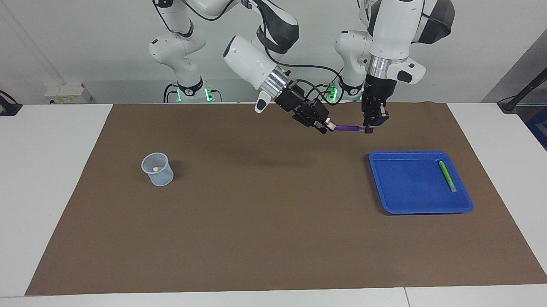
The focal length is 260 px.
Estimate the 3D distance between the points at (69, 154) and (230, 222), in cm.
72.5
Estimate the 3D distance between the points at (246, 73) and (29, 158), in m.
0.999
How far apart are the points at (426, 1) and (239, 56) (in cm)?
43.9
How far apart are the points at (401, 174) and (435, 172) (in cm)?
13.9
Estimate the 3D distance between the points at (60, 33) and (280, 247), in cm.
179.0
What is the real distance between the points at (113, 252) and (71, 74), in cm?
154.2
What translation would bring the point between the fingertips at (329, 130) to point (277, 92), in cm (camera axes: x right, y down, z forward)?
-15.0, -9.3, -6.9
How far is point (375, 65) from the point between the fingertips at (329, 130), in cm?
21.3
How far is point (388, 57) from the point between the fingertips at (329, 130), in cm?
24.0
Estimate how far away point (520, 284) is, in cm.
81.1
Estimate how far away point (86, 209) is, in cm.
92.1
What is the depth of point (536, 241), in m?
0.889
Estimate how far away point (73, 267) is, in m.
0.809
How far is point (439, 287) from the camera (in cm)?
79.8
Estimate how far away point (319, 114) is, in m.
0.680
